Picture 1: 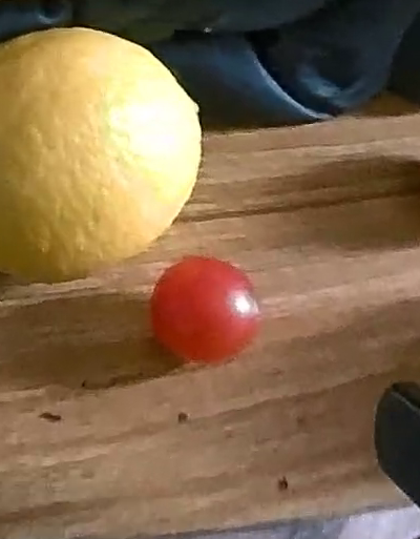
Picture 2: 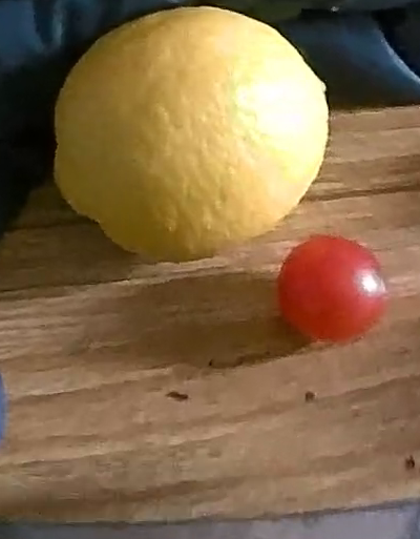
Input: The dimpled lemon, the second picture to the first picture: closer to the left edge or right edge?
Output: left edge
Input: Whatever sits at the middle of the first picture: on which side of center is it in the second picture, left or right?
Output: right
